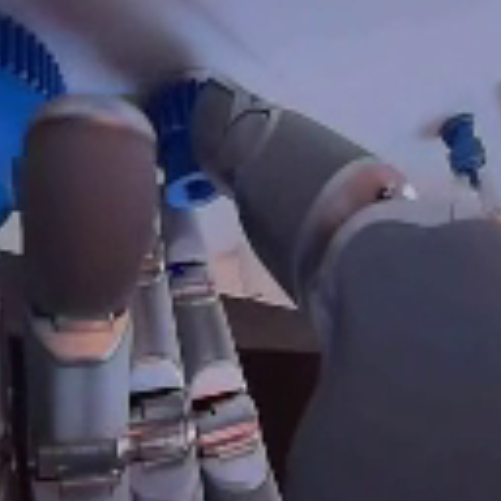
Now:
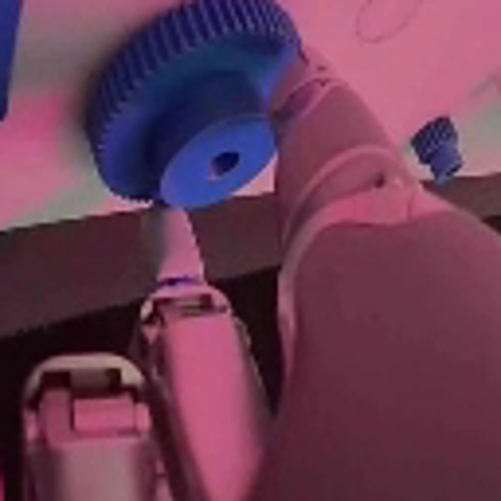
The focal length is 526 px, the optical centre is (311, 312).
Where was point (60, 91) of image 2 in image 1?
out of view
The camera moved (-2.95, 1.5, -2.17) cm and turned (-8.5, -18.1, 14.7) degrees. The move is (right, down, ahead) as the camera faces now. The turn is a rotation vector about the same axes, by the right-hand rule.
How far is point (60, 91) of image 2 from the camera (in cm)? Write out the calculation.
Match in image 1: out of view, so can't triangulate
Depth ≈ 11.2 cm
